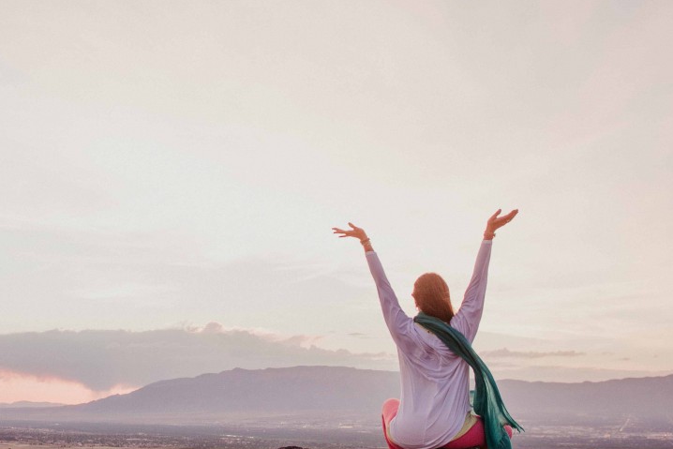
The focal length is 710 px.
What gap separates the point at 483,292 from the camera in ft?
26.2

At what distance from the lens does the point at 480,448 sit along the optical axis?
8.33 m

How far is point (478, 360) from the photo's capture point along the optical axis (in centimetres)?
784

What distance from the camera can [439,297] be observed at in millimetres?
7967

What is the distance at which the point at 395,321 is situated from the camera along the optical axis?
7.64 m

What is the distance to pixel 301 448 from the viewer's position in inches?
471

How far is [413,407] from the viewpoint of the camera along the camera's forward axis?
26.5ft
